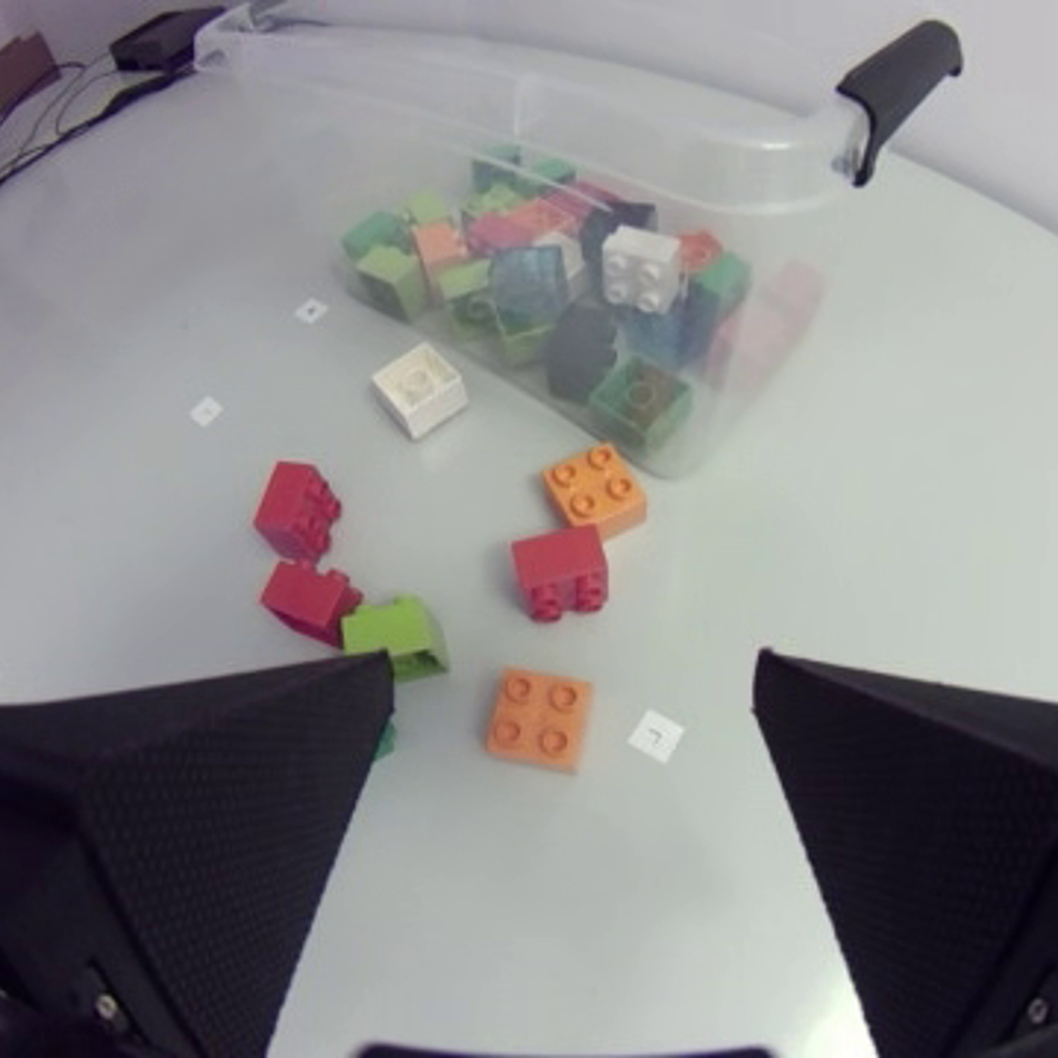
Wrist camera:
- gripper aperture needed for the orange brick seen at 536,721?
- around 3.2cm
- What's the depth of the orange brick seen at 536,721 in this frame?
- around 21.8cm
